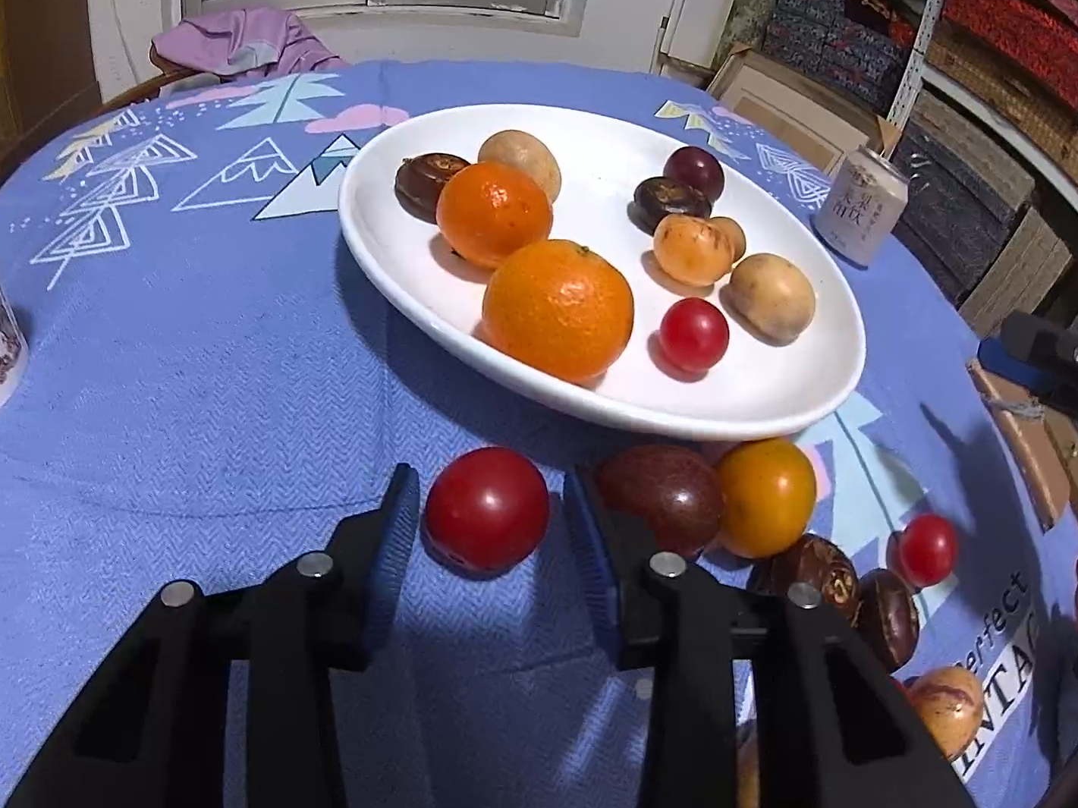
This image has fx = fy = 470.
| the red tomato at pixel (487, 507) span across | 31 millimetres |
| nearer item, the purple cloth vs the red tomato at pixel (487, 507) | The red tomato |
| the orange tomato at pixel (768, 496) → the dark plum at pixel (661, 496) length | 37 millimetres |
